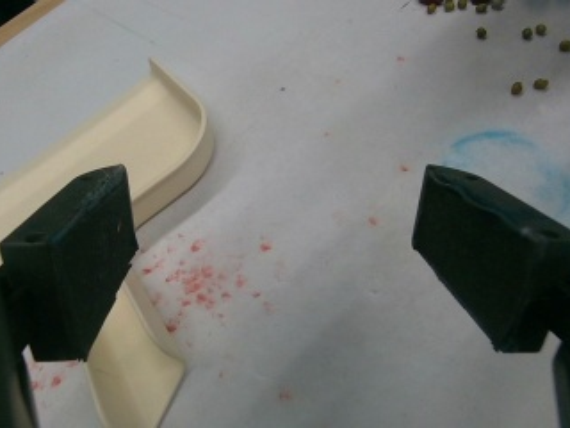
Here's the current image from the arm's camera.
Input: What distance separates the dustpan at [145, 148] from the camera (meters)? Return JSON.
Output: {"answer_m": 0.210}
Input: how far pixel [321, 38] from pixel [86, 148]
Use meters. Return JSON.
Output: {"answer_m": 0.155}
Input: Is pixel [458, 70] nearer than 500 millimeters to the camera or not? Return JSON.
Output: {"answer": true}
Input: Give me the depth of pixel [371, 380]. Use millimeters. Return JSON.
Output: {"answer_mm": 131}
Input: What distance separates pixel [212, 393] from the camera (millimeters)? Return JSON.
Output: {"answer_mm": 138}
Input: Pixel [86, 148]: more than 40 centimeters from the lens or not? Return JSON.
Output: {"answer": false}
